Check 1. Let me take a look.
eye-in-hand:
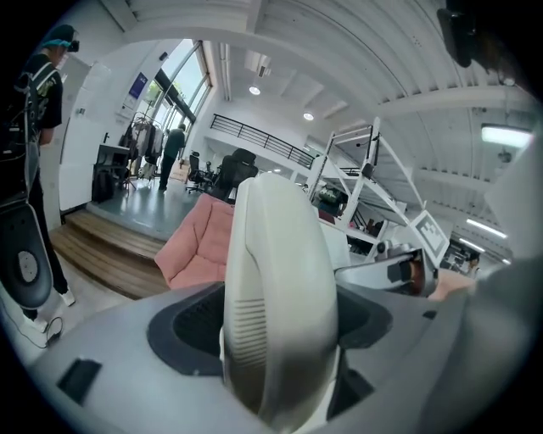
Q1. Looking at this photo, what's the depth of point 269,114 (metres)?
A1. 5.64 m

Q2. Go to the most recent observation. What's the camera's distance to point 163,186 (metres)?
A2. 2.75 m

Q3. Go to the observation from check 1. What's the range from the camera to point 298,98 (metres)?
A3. 5.10 m

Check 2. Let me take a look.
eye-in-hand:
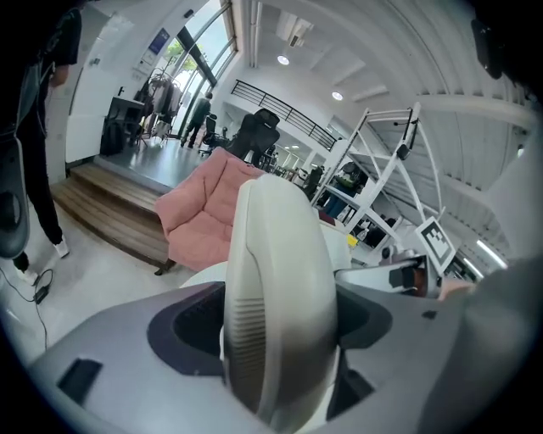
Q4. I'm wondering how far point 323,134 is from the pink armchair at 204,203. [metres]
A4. 7.24 m

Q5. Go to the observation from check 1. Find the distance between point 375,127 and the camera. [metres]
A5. 0.75 m

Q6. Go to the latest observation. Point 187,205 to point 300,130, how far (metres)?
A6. 6.95 m

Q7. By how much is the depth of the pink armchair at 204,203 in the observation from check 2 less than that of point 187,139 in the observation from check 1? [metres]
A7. 3.60 m

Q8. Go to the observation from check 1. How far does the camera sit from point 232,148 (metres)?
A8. 6.17 m

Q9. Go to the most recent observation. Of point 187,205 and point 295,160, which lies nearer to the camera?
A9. point 187,205

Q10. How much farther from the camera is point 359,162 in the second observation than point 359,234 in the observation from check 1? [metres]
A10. 0.18 m

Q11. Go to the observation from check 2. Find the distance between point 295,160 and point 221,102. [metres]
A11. 4.68 m

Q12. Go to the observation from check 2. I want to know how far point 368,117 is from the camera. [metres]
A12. 0.94 m

